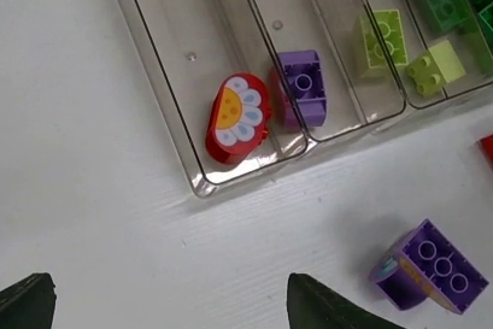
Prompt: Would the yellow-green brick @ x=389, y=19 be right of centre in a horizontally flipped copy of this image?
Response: no

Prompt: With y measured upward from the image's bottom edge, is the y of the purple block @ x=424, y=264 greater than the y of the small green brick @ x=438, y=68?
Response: no

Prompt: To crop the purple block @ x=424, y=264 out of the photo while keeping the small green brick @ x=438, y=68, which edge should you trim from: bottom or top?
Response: bottom

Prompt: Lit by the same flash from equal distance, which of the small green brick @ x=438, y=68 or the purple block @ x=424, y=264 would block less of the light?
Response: the small green brick

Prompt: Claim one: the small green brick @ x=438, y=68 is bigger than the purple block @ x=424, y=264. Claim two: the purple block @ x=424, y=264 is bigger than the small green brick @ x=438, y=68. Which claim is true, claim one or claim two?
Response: claim two

